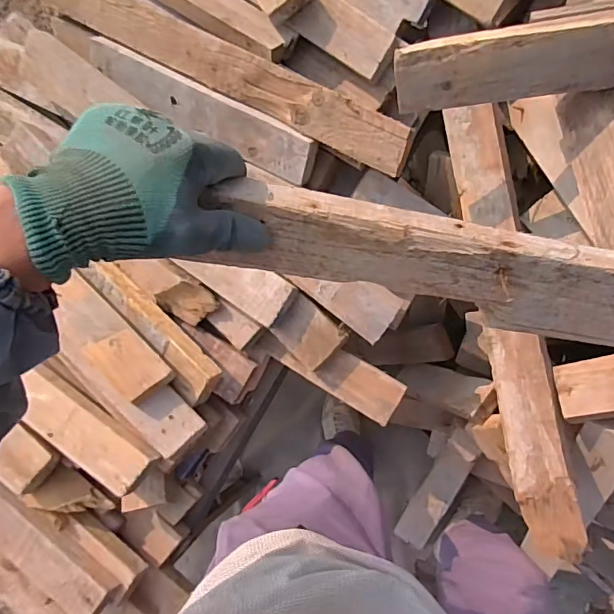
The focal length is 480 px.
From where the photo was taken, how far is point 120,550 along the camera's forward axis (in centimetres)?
90.6

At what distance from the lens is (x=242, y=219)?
1.168 ft

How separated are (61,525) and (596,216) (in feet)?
3.233

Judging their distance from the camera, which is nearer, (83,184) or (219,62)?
(83,184)

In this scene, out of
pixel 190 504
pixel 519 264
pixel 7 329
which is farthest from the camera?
pixel 190 504

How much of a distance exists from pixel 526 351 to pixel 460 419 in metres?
0.318

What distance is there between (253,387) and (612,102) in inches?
29.28

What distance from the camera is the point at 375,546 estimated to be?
61.5 cm

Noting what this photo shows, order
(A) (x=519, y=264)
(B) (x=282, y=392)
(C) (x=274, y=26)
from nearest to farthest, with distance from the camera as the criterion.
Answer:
(A) (x=519, y=264)
(C) (x=274, y=26)
(B) (x=282, y=392)

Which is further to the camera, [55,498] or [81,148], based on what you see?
[55,498]

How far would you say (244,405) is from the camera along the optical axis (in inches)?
37.35

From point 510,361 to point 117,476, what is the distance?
649 millimetres

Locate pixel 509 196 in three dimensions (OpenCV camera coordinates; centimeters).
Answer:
(32.6, -17.6, 74.0)

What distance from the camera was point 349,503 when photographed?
2.325 ft

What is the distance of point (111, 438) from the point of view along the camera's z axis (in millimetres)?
838

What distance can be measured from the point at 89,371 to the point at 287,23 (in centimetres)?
66.4

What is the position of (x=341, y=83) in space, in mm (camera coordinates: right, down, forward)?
(68, -392, 870)

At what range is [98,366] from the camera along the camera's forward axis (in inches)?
32.69

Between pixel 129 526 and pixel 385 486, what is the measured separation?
620 millimetres

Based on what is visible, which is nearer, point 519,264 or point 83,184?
point 83,184

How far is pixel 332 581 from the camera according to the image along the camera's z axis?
45.4cm

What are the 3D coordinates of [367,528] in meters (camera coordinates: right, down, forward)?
(0.087, 0.310, 0.658)

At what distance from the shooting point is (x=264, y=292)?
83.6 centimetres
